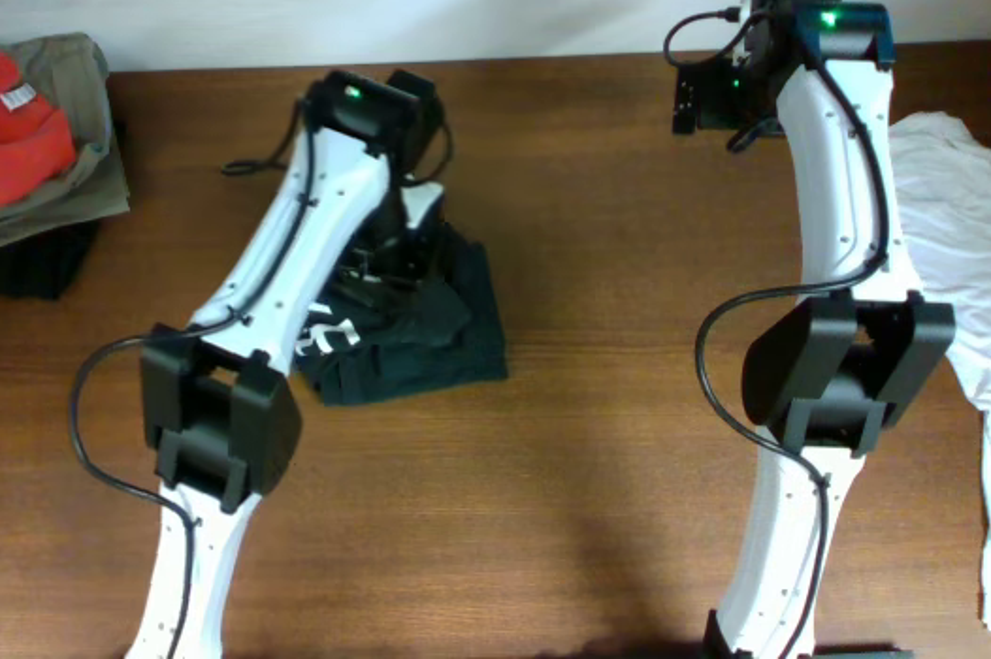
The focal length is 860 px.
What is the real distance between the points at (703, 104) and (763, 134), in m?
0.07
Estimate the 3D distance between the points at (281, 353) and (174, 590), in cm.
21.8
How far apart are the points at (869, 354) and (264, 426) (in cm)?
41.5
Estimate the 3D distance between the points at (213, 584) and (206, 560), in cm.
2.9
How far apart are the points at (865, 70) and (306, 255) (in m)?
0.41
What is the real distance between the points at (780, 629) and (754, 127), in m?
0.44
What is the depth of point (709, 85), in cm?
79.8
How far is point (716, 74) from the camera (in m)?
0.80
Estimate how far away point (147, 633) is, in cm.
65.1
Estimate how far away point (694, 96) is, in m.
0.82
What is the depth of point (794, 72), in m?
0.61
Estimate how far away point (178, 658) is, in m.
0.65
